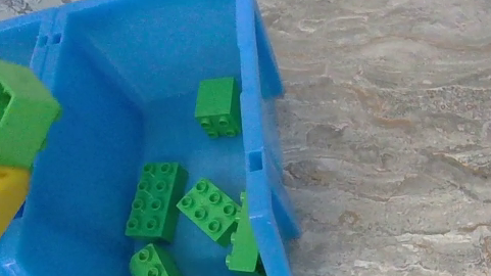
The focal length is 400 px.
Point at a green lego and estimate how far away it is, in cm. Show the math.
Location: (153, 217)
Edge pixels: (147, 241), (165, 163)
Apparent span = sqrt((165 - 147)**2 + (241 - 163)**2) = 80 px
True span ~ 6.4 cm
Distance = focal length * true span / apparent span = 400 * 6.4 / 80 = 32.0 cm
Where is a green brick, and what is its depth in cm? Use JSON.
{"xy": [12, 107], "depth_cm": 15.4}
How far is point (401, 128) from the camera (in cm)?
32.9
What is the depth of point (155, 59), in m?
0.335
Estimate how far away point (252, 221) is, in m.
0.197
